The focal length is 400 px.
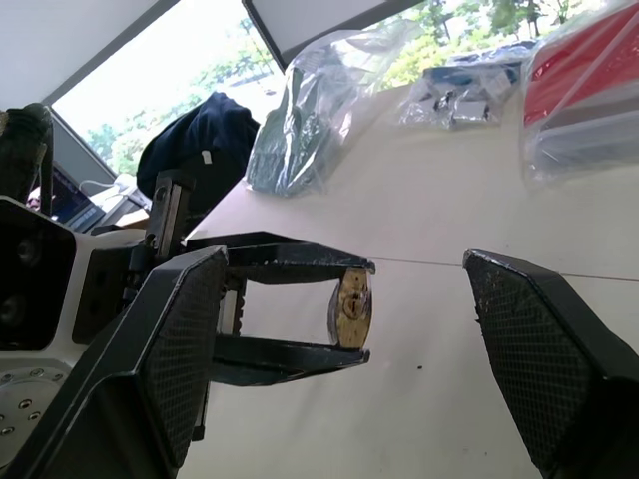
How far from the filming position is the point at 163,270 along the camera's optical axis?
0.08 metres

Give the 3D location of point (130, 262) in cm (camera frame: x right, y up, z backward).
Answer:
(-6.6, -0.8, -14.1)

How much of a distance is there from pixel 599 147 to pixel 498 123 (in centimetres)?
12.7

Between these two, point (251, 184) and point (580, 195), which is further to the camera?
point (251, 184)

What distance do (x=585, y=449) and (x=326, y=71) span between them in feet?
1.90

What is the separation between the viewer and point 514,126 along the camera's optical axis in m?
0.40

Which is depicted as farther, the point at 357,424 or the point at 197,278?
the point at 357,424

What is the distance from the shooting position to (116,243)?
149mm

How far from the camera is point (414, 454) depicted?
0.735 ft

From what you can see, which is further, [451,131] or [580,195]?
[451,131]

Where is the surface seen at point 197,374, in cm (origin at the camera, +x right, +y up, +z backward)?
(-2.3, -2.6, -7.6)

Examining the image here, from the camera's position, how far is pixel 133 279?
14.1 centimetres

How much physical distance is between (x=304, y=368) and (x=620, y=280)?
223 millimetres

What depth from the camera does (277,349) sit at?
0.424 ft

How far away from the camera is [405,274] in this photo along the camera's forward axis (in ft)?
1.09

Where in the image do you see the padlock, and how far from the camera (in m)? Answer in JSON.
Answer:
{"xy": [350, 308], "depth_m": 0.124}

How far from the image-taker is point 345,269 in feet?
0.43

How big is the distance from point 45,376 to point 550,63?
446mm
